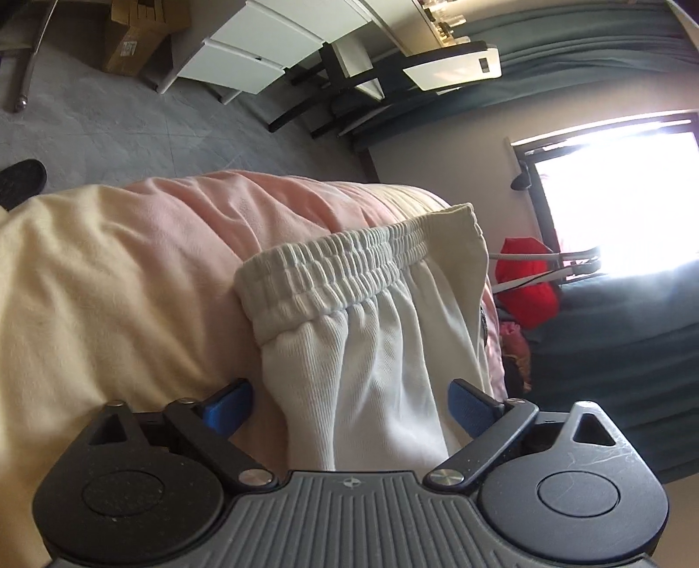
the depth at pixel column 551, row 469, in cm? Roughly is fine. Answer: 6
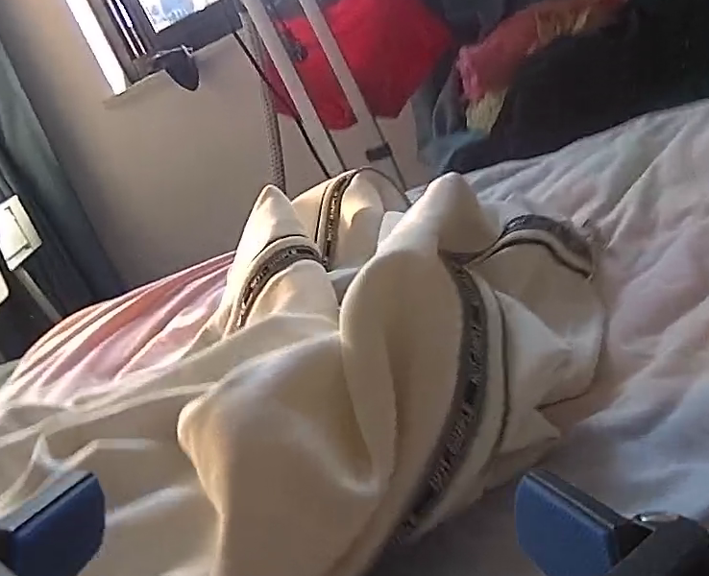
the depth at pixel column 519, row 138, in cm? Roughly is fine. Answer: 109
